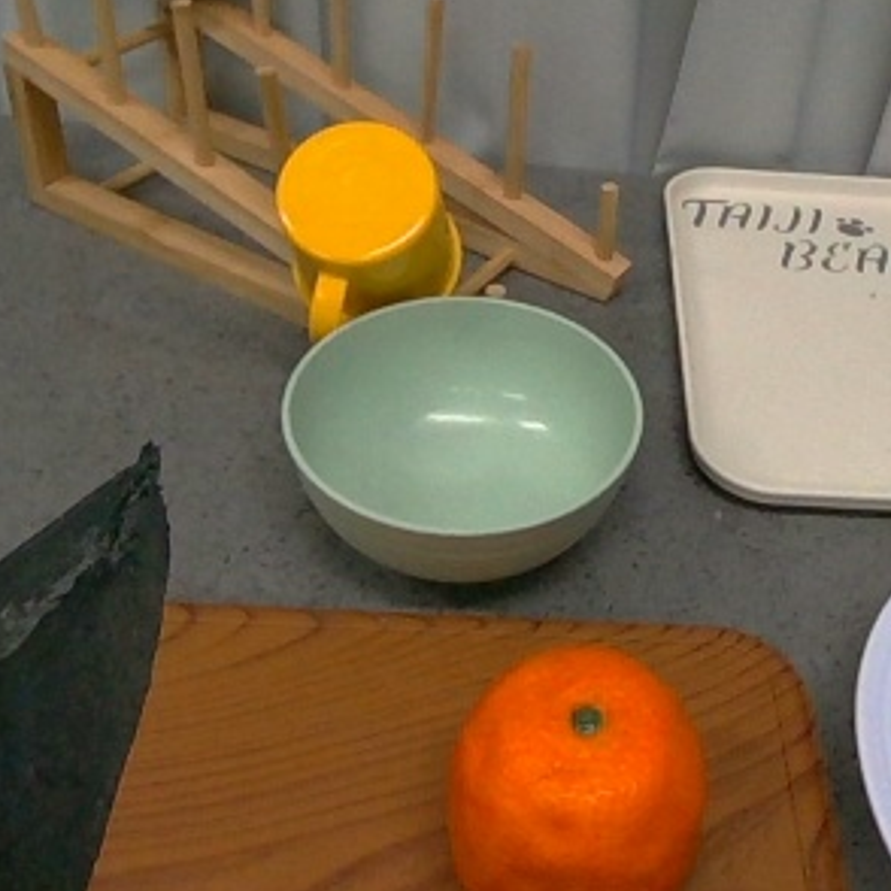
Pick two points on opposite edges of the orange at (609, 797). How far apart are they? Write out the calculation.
Real size ≈ 6.9 cm
Edge pixels: (450, 797), (707, 797)
Size in pixels = 707 - 450 = 257 px
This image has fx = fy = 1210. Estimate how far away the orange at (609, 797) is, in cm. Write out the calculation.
Distance from the camera = focal length * real size / size in pixels = 1210 * 6.9 / 257 = 32.5 cm
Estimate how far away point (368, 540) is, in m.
0.426
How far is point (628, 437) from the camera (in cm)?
46.5
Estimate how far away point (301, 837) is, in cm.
36.2
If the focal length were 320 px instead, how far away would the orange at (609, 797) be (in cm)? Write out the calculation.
Distance from the camera = focal length * real size / size in pixels = 320 * 6.9 / 257 = 8.6 cm
